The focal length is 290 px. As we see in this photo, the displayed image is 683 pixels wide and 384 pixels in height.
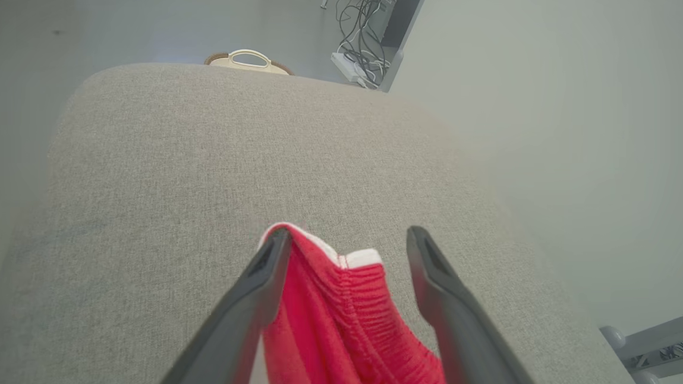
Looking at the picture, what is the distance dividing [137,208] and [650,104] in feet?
2.192

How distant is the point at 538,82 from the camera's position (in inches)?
22.68

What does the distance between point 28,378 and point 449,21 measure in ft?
3.204

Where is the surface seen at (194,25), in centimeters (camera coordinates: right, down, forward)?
(-69.5, -78.6, 134.3)

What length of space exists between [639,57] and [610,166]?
6.84 inches

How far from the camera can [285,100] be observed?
355 millimetres

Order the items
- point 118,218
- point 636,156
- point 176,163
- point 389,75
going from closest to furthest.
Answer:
point 118,218 < point 176,163 < point 636,156 < point 389,75

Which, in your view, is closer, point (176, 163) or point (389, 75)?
point (176, 163)

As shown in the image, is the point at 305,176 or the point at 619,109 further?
the point at 619,109

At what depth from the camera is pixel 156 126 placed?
0.887 ft

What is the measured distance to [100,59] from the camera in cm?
104.5

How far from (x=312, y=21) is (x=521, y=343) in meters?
1.840

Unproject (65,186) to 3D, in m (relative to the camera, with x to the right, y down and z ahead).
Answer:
(-0.208, -0.004, 0.214)

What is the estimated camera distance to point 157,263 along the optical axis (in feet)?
0.627

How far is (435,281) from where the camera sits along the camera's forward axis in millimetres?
80

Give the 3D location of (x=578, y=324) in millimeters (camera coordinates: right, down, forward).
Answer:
(238, 133, 287)

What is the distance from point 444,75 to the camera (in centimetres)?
81.6

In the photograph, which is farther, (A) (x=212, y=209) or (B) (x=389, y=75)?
(B) (x=389, y=75)

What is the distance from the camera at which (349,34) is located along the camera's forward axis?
155.9 centimetres

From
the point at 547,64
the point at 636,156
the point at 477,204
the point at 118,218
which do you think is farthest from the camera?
the point at 547,64

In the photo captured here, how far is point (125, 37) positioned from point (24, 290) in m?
1.397

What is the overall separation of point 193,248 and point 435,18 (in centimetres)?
91.9

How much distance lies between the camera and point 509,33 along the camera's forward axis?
628mm
